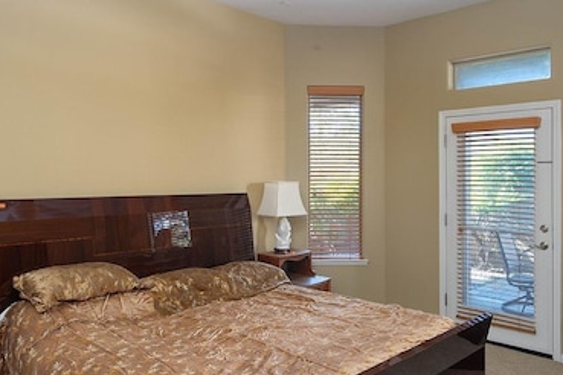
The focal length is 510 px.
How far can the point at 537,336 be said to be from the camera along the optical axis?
419cm

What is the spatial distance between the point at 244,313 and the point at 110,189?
1442mm

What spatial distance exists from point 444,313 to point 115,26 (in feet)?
12.4

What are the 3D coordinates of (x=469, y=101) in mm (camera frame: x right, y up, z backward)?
(1700, 771, -4587)

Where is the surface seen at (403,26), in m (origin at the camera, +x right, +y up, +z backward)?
(1.20, 1.57, -5.05)

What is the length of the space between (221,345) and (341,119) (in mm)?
3146

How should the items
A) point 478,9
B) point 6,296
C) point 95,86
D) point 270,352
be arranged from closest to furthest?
point 270,352 → point 6,296 → point 95,86 → point 478,9

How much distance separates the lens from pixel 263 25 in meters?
4.92

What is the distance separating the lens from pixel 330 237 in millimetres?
5119

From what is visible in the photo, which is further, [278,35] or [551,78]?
[278,35]

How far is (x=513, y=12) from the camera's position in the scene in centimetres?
433

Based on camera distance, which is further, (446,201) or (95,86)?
(446,201)

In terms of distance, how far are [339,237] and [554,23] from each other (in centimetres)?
265

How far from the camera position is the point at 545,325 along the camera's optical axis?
4133 mm

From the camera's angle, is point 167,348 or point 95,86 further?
point 95,86

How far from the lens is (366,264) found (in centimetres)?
511

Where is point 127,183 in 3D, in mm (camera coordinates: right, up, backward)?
(-1155, 21, -3895)

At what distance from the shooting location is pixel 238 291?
3615mm

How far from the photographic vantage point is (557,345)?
4.04 meters

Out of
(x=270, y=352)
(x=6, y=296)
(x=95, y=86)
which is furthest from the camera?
(x=95, y=86)

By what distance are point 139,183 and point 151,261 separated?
2.01 ft

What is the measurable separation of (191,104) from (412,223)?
2386mm

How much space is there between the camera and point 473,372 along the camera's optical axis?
2809mm
